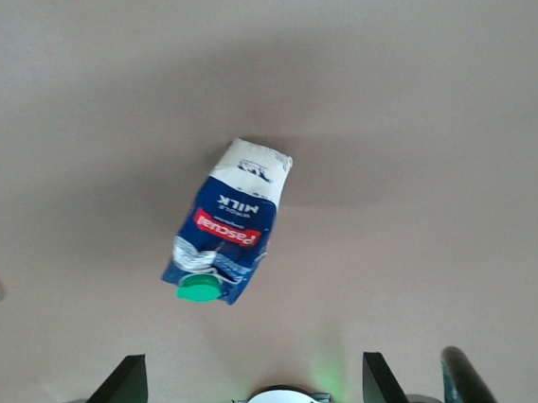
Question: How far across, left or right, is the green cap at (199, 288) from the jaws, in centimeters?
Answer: About 5.2 cm to the left.

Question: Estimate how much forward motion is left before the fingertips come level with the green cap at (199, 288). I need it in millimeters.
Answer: Roughly 133 mm.

